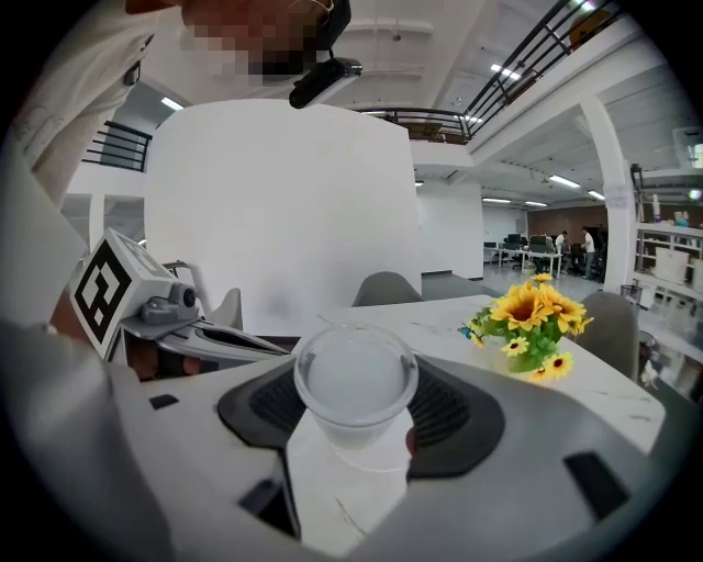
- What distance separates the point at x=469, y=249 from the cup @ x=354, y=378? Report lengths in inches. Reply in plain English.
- Around 181.9 inches.
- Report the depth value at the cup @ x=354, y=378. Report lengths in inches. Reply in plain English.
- About 3.0 inches.
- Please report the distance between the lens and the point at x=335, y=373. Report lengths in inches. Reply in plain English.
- Somewhere near 3.0 inches.
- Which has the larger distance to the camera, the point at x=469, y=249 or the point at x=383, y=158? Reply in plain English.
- The farther one is the point at x=469, y=249.
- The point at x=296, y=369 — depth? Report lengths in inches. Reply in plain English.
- The camera is 2.9 inches from the point at x=296, y=369.
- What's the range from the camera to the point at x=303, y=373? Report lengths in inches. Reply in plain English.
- It's 2.9 inches away.
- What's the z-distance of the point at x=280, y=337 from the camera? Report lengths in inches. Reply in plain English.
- The depth is 63.2 inches.
